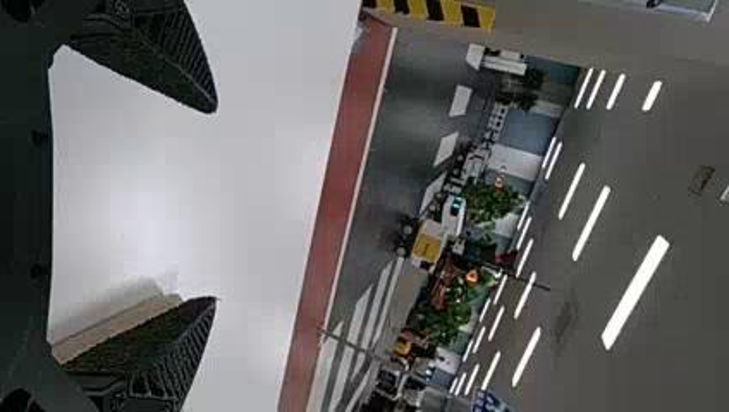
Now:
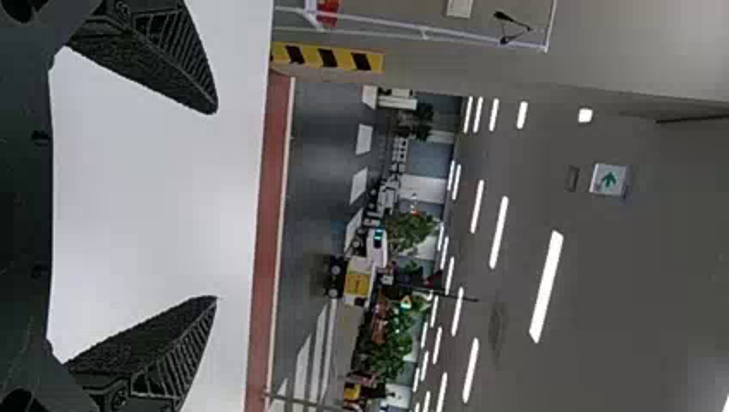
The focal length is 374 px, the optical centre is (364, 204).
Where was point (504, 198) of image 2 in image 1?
[606, 188]
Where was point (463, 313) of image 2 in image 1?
[530, 298]
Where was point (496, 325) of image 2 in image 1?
[564, 319]
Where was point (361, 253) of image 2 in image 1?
[436, 218]
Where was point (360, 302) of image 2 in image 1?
[425, 266]
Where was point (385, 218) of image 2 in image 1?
[468, 187]
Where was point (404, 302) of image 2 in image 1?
[471, 275]
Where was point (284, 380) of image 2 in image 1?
[341, 321]
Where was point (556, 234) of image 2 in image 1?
[660, 240]
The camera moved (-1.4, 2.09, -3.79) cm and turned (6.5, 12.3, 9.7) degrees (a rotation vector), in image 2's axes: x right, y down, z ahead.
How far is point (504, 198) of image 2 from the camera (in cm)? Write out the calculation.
In image 1: (606, 188)
Lens distortion: small
Corrected for the turn = (606, 188) rotated by (-6.5, -12.3, -9.7) degrees = (502, 200)
Parallax in x = 502 - 504 = -2 px, too small to triangulate
Depth ≈ 640.1 cm
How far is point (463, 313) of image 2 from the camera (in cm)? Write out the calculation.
In image 1: (530, 298)
Lens distortion: small
Corrected for the turn = (530, 298) rotated by (-6.5, -12.3, -9.7) degrees = (461, 314)
Parallax in x = 461 - 463 = -2 px, too small to triangulate
Depth ≈ 834.8 cm
